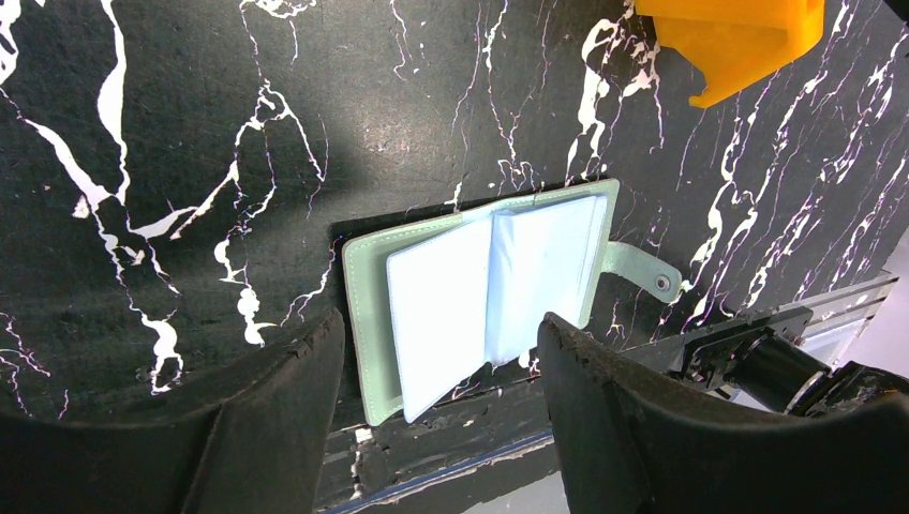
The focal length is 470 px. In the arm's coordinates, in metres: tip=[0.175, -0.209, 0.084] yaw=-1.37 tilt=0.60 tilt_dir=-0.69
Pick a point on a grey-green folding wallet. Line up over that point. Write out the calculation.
Grey-green folding wallet: pixel (440, 262)
Spot straight below the gripper: (373, 241)
Gap right in the image ≈ 0.030 m
Gap up in the image ≈ -0.017 m
Image right, in the arm's axes = (cos(yaw), sin(yaw)) = (cos(-1.37), sin(-1.37)) = (0.199, -0.980)
Image up, in the arm's axes = (-sin(yaw), cos(yaw)) = (0.980, 0.199)
Move = gap right · image right + gap up · image up = 0.030 · (0.199, -0.980) + (-0.017) · (0.980, 0.199) = (-0.011, -0.033) m
Goal = tip + move = (0.175, -0.209) + (-0.011, -0.033) = (0.164, -0.242) m
Length of the move = √((-0.011)² + (-0.033)²) = 0.035 m
Lined up to begin with (within 0.02 m)? 0.035 ≥ 0.02, so no
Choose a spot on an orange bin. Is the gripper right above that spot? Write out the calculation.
Orange bin: pixel (740, 38)
Spot straight below the gripper: (373, 241)
Gap right in the image ≈ 0.133 m
Gap up in the image ≈ 0.077 m
Image right, in the arm's axes = (cos(yaw), sin(yaw)) = (cos(-1.37), sin(-1.37)) = (0.199, -0.980)
Image up, in the arm's axes = (-sin(yaw), cos(yaw)) = (0.980, 0.199)
Move = gap right · image right + gap up · image up = 0.133 · (0.199, -0.980) + 0.077 · (0.980, 0.199) = (0.102, -0.115) m
Goal = tip + move = (0.175, -0.209) + (0.102, -0.115) = (0.277, -0.324) m
Length of the move = √(0.102² + (-0.115)²) = 0.154 m
Lined up (within 0.02 m)? 0.154 ≥ 0.02, so no
